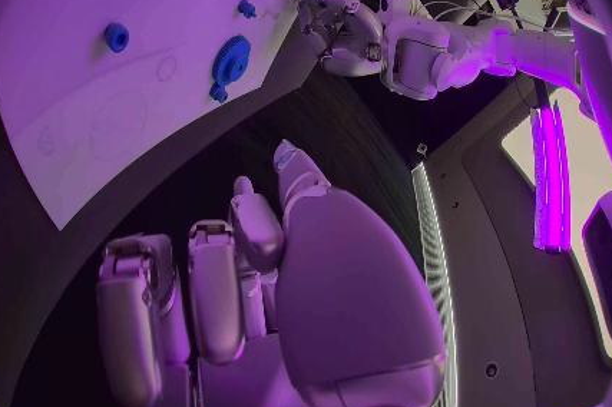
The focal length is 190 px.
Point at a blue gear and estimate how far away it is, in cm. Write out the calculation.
Position in the image: (230, 62)
Endpoints: (211, 97), (245, 38)
Span in the image = √((245 - 211)² + (97 - 38)²) = 68 px
Actual span ≈ 8.0 cm
Depth = focal length × actual span / span in the image = 190 × 8.0 / 68 = 22.4 cm
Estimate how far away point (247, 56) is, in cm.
22.4
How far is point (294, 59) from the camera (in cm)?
44.0
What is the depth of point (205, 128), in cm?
32.2
